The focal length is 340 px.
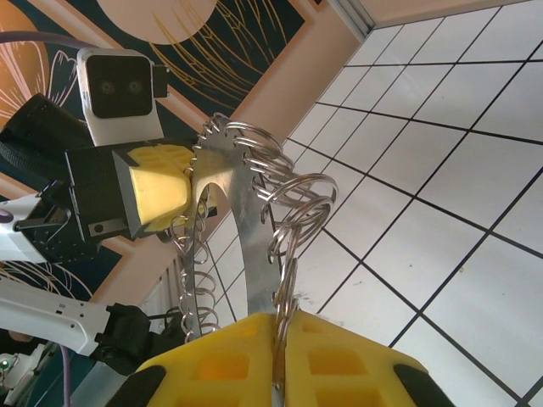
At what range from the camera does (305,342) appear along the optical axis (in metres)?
0.072

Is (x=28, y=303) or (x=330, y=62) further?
(x=330, y=62)

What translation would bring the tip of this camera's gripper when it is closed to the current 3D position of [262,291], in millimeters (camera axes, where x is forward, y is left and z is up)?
(5, 5, 10)

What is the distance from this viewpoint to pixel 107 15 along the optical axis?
640 mm

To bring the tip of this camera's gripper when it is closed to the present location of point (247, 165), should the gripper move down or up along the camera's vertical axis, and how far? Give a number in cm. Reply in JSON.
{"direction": "up", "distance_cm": 4.8}

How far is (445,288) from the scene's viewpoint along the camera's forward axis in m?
0.313

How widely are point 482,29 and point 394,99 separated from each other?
14.4 centimetres

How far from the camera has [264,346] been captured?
0.232 ft

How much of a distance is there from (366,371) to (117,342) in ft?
1.712

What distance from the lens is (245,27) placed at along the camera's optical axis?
2.362ft

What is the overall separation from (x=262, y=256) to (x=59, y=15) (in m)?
0.748

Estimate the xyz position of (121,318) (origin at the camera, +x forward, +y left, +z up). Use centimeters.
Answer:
(51.9, 23.3, -17.4)

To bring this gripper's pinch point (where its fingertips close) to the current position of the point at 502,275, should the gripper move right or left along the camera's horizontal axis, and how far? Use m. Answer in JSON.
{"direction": "right", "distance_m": 0.195}

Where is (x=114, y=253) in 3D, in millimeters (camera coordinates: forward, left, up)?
(804, 377, -113)

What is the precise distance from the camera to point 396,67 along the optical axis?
577 mm

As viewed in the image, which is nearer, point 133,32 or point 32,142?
point 32,142

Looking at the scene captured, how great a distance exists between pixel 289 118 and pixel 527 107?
52.0 centimetres

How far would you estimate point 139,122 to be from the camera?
0.789ft

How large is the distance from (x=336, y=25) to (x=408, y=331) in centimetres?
71.2

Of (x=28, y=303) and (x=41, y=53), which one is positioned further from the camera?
(x=41, y=53)

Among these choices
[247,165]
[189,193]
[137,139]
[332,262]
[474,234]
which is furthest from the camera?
[332,262]

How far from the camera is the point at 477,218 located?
32.6 centimetres

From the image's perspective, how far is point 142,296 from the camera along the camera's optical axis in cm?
86.5

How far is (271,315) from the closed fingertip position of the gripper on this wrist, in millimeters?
10

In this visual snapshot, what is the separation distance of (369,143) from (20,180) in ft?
2.117

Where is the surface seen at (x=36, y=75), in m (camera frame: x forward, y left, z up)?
(0.610, 0.431, 0.243)

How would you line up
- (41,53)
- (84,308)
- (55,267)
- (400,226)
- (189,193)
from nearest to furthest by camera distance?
(189,193)
(400,226)
(84,308)
(41,53)
(55,267)
